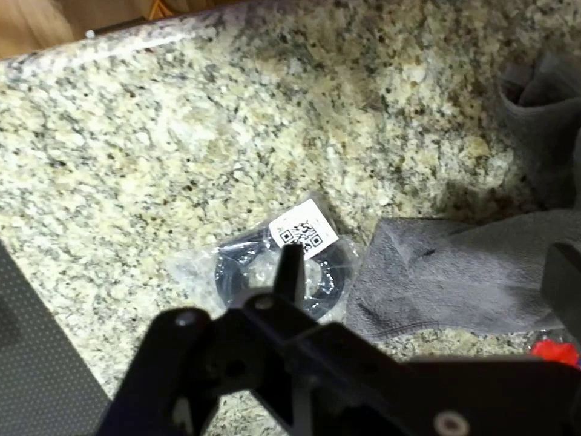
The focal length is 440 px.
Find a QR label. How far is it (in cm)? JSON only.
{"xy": [302, 227], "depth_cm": 41.7}
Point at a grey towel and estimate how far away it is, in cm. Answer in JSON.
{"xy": [457, 272], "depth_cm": 38.3}
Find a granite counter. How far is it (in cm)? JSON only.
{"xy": [136, 139], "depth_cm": 39.7}
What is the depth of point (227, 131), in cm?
40.1
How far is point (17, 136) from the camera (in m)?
0.386
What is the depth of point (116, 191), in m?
0.418
